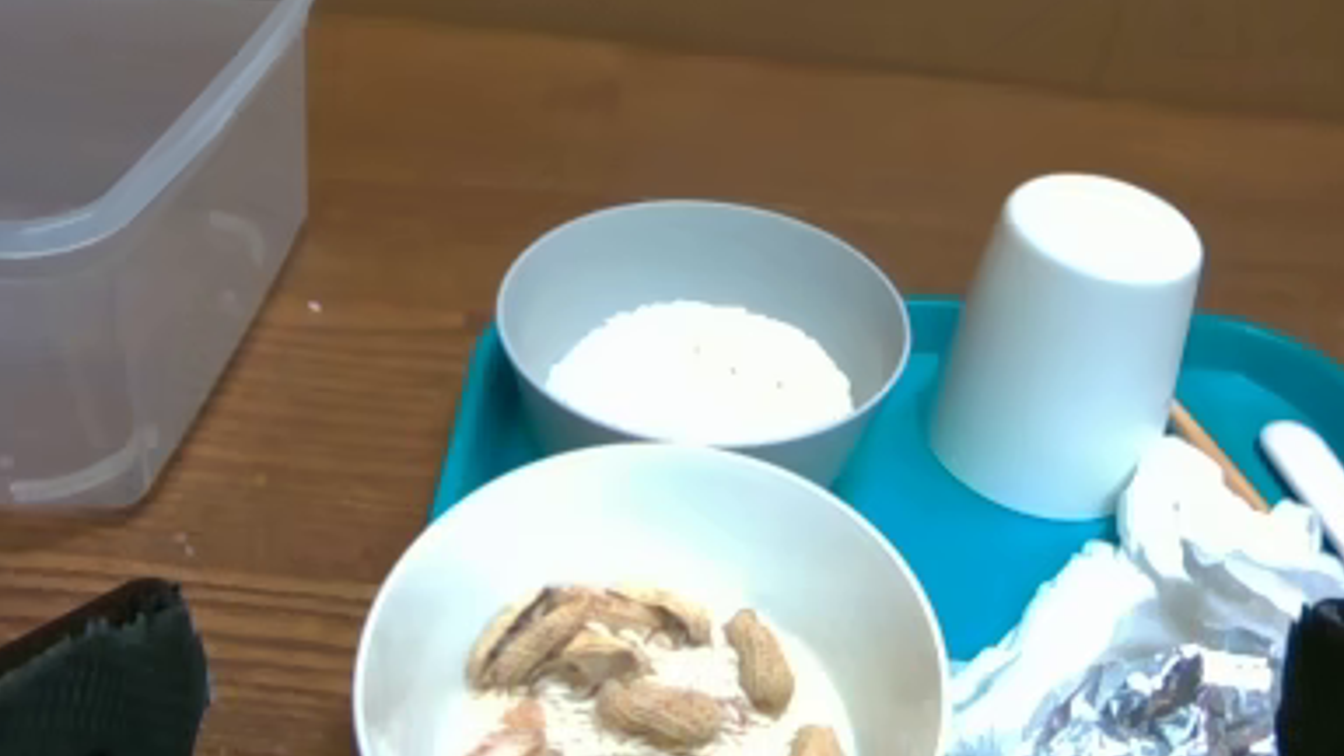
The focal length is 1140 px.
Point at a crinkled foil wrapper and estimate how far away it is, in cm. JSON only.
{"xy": [1156, 726], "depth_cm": 24.9}
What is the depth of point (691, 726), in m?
0.253
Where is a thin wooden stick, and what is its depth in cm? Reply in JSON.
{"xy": [1181, 418], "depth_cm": 36.1}
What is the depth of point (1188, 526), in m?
0.318
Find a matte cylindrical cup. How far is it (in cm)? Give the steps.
Pixel: (1065, 355)
Edges: (1017, 510), (1125, 185)
Apparent span = √((1125 − 1017)² + (510 − 185)²) = 342 px
Real span ≈ 10.1 cm
Depth = focal length × real span / apparent span = 1140 × 10.1 / 342 = 33.7 cm
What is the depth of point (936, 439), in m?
0.357
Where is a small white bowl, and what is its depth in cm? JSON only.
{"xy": [666, 516], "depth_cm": 28.3}
